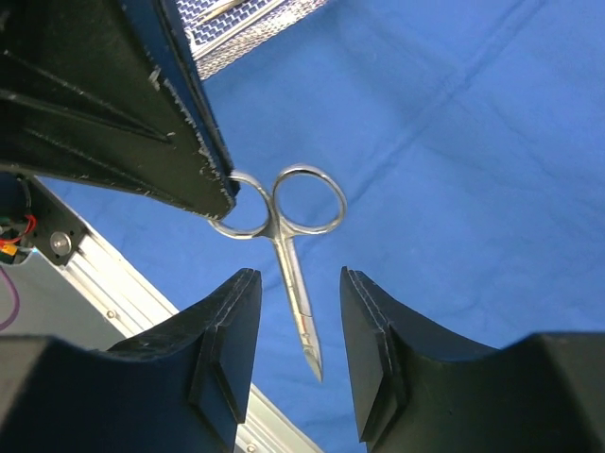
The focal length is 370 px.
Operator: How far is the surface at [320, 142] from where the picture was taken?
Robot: Approx. 363 millimeters.
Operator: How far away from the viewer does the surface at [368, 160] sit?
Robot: Approx. 356 millimeters.
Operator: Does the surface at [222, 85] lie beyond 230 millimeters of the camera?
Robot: Yes.
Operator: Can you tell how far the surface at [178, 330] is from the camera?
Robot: Approx. 82 millimeters.
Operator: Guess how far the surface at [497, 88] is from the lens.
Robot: Approx. 320 millimeters.
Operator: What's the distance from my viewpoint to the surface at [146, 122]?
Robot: Approx. 107 millimeters.
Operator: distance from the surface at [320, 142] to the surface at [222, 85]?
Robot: Approx. 117 millimeters.
